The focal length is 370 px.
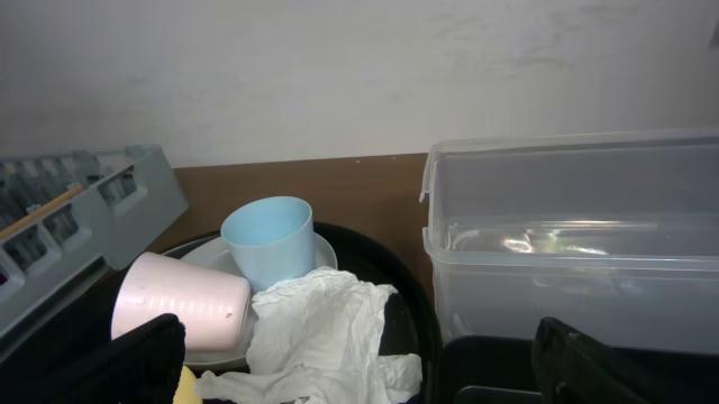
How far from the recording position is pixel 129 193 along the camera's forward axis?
1.540 feet

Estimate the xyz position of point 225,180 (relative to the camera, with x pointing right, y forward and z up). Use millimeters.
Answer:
(-228, 633, 36)

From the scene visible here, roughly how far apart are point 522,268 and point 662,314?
85 mm

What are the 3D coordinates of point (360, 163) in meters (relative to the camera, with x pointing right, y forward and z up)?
(0.006, 0.617, 0.063)

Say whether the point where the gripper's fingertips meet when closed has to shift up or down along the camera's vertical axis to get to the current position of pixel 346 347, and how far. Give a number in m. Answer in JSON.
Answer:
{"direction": "down", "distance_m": 0.058}

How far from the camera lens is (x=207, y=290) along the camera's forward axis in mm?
289

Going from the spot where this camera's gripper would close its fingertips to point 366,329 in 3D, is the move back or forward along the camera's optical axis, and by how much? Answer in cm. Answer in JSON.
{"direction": "forward", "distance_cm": 15.4}

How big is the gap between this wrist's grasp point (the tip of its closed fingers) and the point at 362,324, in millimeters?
161

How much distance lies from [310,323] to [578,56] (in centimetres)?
51.1

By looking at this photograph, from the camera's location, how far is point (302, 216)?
32.5cm

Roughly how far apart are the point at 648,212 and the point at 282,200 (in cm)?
35.8

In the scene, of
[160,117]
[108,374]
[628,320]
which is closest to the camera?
[108,374]

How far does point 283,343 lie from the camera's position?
271 millimetres

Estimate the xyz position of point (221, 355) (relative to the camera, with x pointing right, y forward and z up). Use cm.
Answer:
(-11.1, 29.9, -12.7)

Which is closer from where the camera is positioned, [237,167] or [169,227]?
[169,227]

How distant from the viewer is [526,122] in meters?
0.563

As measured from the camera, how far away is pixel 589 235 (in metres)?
0.365

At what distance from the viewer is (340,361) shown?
8.77 inches

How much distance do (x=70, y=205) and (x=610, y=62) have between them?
0.699 m

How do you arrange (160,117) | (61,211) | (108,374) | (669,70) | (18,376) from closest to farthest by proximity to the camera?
(108,374) → (18,376) → (61,211) → (669,70) → (160,117)

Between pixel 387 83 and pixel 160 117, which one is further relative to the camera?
pixel 160 117

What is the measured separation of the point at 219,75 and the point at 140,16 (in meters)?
0.150

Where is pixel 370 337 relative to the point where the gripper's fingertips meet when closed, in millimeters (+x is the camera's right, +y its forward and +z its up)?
(10, 153, -58)

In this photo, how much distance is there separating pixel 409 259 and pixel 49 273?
0.360 metres

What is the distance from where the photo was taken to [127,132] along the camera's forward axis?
0.699 metres

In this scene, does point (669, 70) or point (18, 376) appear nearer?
point (18, 376)

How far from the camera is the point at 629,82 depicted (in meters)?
0.510
